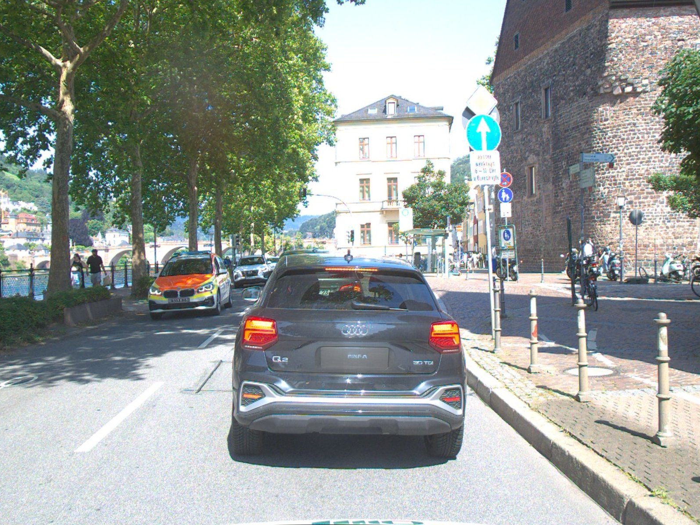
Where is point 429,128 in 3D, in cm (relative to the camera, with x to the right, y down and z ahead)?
(768, -1237, 6849)

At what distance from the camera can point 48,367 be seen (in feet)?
34.5

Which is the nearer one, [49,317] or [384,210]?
[49,317]

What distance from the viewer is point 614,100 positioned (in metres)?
39.8

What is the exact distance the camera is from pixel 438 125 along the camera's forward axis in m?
68.4

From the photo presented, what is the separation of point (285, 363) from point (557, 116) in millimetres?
43557

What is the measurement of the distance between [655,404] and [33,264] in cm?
2282

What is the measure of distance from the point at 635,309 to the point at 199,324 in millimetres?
9988

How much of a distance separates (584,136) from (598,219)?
478cm

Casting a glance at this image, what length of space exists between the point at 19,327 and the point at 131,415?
25.8 feet

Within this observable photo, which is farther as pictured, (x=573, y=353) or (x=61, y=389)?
(x=573, y=353)

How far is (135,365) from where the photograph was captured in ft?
33.2

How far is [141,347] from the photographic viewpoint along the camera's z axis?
39.4ft

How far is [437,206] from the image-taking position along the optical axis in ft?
142

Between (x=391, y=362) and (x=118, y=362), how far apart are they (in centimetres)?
659

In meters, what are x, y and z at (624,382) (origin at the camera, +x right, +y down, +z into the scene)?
(2.79, 1.16, 7.26)

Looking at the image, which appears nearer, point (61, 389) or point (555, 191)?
point (61, 389)

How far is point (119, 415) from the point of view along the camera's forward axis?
6593mm

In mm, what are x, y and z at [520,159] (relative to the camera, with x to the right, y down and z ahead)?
(12203, -7013, 50774)

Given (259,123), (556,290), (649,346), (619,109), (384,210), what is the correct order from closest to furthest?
(649,346) → (556,290) → (259,123) → (619,109) → (384,210)

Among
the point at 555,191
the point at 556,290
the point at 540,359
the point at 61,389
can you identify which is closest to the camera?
the point at 61,389

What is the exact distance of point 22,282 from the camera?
23.6 m

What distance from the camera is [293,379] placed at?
193 inches
